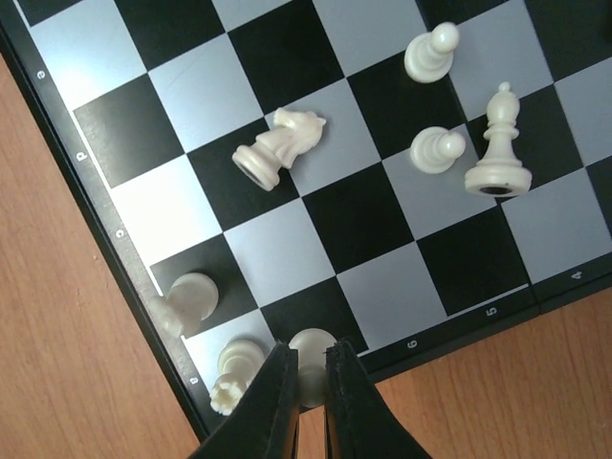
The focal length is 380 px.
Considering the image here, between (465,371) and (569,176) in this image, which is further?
(465,371)

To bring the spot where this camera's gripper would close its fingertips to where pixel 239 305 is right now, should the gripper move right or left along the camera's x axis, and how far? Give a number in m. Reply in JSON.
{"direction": "left", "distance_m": 0.026}

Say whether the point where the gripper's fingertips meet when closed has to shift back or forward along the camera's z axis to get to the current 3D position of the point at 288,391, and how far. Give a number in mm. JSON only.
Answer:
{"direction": "back", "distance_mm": 28}

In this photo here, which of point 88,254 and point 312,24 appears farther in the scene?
point 88,254

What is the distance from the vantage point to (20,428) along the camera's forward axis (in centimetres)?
16.9

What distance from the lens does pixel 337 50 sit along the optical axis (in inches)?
5.11

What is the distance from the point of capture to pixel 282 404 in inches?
2.42

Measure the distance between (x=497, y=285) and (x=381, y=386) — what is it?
6.5 cm

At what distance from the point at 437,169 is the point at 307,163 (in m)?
0.046

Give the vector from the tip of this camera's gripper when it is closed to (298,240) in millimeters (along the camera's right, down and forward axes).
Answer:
(-4, -30, 43)

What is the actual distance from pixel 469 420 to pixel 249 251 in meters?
0.120

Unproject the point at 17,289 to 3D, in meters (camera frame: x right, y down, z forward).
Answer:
(-0.126, 0.026, 0.161)

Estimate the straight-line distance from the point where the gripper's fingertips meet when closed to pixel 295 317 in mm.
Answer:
46

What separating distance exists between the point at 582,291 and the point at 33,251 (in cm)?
22.1

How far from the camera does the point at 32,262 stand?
0.160 m

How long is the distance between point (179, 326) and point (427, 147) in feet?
0.324

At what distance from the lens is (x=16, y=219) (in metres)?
0.158

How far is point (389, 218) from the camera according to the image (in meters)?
0.136

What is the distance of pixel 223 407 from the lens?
4.66 inches

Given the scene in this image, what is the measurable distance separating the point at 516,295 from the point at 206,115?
132mm

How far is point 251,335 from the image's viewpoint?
0.469 feet

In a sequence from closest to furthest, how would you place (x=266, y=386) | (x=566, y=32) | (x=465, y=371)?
(x=266, y=386), (x=566, y=32), (x=465, y=371)

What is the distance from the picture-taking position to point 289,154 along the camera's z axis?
0.412 feet

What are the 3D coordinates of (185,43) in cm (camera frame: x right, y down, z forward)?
(-4.3, -6.5, 13.1)

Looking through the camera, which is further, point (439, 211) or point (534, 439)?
point (534, 439)

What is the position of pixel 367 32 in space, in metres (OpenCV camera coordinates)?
(0.021, -0.068, 0.129)

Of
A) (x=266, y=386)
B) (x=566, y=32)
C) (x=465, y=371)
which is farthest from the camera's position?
(x=465, y=371)
